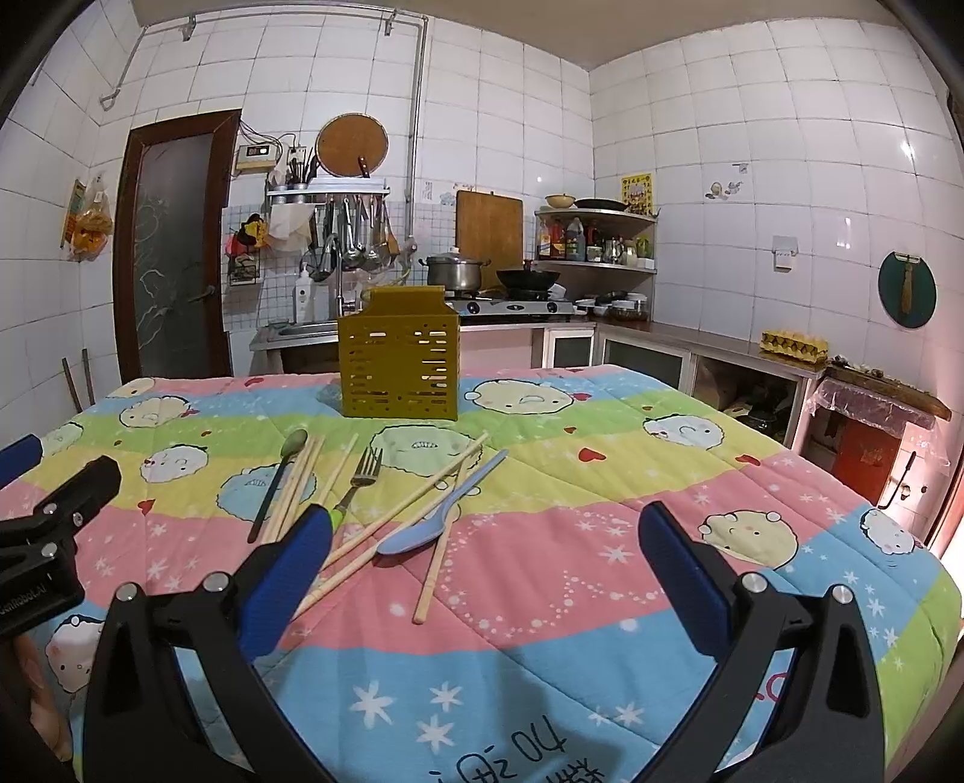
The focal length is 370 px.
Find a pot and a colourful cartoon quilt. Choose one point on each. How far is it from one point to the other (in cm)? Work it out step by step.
Pot: at (456, 273), depth ≈ 155.0 cm
Colourful cartoon quilt: at (553, 662), depth ≈ 14.5 cm
Difference across the image ≈ 67.8 cm
Depth difference = 155.0 − 14.5 = 140.5 cm
Total distance = √(difference across the image² + depth difference²) = √(67.8² + 140.5²) = 156.0 cm
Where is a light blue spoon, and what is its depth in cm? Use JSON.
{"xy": [429, 528], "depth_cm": 24.4}
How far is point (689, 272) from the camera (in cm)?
182.9
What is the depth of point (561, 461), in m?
0.348
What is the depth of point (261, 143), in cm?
122.5
